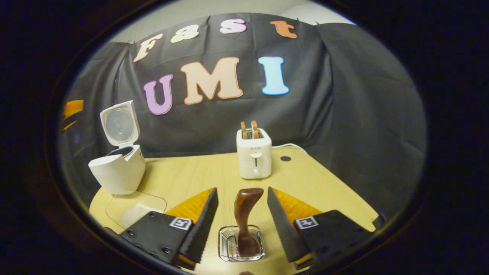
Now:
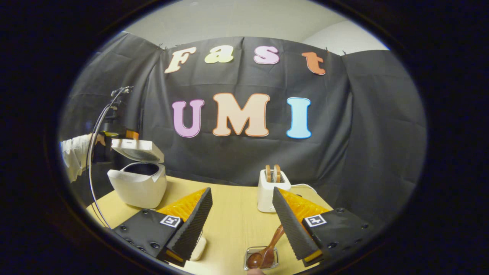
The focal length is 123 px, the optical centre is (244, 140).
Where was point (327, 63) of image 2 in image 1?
[299, 29]
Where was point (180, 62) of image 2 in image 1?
[147, 49]
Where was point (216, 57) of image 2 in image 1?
[182, 36]
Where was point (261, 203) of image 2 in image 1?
[242, 166]
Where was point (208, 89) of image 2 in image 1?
[175, 63]
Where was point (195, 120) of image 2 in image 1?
[167, 95]
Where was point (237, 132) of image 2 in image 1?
[209, 96]
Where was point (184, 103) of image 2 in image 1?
[154, 82]
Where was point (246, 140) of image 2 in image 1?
[221, 103]
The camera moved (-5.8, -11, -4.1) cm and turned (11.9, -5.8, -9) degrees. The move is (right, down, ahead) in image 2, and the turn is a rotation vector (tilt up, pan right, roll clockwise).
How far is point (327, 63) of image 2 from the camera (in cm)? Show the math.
Same point in image 1: (299, 29)
Lens distortion: too large to triangulate
Depth: about 69.3 cm
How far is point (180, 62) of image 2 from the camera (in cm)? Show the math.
Same point in image 1: (147, 49)
Lens distortion: too large to triangulate
Depth: about 73.5 cm
